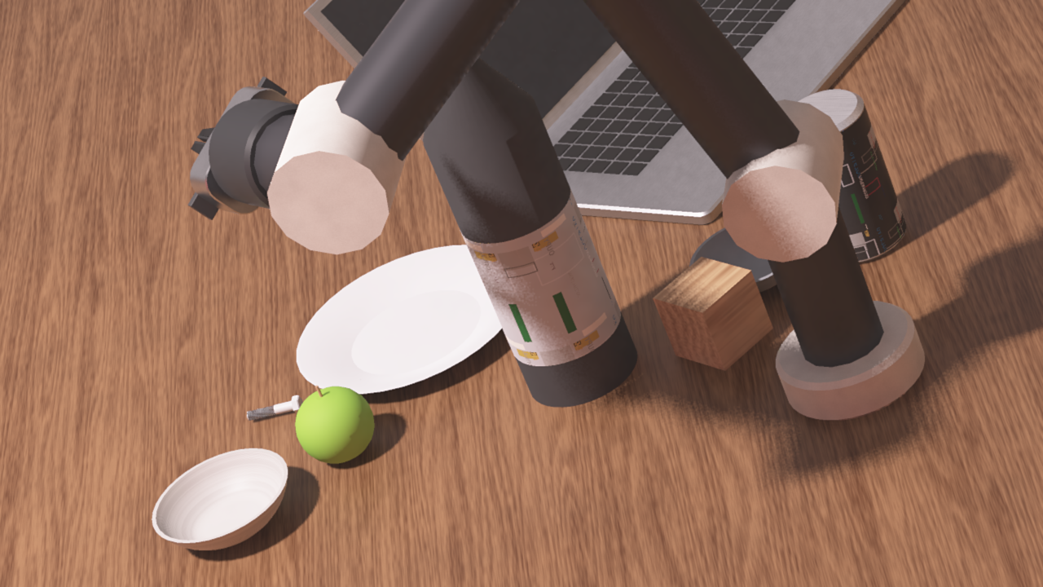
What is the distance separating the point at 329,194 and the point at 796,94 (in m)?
0.729

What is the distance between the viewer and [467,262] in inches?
109.30

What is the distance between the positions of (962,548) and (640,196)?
0.595m

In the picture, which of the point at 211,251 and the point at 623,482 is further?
the point at 211,251

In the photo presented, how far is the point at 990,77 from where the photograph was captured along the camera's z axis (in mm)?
2755

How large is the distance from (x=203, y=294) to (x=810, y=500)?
737 millimetres

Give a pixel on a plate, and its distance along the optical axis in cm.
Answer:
(399, 324), 275.3 cm

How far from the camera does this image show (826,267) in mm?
2387

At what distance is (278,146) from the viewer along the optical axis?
2.241m

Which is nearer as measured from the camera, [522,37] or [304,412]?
[304,412]

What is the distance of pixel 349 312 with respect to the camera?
9.123ft

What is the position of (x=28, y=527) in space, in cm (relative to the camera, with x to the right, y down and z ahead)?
(-39.3, 18.6, 270.4)

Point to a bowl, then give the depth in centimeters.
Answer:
(222, 500), 262.6 centimeters

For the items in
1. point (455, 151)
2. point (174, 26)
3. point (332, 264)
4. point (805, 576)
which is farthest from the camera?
point (174, 26)

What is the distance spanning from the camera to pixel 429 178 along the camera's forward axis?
2.944 m

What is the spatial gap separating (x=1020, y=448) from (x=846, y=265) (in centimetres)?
18.1

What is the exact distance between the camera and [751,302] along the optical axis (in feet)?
8.345

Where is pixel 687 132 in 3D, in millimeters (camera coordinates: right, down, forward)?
(138, -134, 2828)

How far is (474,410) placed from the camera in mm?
2615
